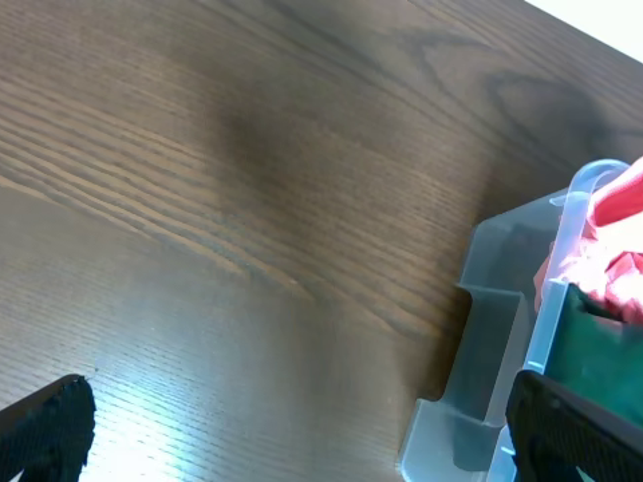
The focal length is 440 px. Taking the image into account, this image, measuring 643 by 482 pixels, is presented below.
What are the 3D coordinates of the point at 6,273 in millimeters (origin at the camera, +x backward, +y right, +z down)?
(-304, -234, 24)

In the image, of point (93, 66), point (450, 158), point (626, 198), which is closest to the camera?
point (626, 198)

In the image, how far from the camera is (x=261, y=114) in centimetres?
36.6

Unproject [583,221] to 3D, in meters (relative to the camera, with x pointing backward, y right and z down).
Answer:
(-0.277, 0.160, -0.012)

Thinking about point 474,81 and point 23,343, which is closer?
point 23,343

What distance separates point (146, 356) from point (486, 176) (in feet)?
1.109

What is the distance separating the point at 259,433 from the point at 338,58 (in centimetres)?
32.6

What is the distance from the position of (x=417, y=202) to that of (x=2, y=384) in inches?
14.20

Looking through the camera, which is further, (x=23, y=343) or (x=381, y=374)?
(x=381, y=374)

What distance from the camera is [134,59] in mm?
342

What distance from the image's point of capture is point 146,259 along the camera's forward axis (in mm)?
332

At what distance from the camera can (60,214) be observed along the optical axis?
0.318 m

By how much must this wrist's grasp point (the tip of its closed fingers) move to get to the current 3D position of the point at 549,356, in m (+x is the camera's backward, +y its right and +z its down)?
(-0.172, 0.143, 0.035)

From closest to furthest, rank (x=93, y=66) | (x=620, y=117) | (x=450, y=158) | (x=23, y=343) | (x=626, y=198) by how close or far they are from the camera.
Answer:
(x=626, y=198) < (x=23, y=343) < (x=93, y=66) < (x=450, y=158) < (x=620, y=117)

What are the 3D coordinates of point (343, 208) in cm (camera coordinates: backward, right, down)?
(-37.8, 1.8, -2.8)

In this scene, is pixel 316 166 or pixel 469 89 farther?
pixel 469 89

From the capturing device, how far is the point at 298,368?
35.6cm

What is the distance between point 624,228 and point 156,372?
32.9 centimetres

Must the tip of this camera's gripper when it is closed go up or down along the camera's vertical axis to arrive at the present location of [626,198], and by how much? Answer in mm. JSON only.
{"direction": "up", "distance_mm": 59}

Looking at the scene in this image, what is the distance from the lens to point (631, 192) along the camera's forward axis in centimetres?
27.4

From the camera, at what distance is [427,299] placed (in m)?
0.391

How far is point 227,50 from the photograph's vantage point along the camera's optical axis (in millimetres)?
363

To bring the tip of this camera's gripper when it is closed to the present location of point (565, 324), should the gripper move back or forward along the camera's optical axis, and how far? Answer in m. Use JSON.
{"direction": "forward", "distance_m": 0.172}

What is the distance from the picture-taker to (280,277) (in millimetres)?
358

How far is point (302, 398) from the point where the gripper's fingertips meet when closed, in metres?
0.277

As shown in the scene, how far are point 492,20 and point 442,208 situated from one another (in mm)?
196

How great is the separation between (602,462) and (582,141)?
45.9 centimetres
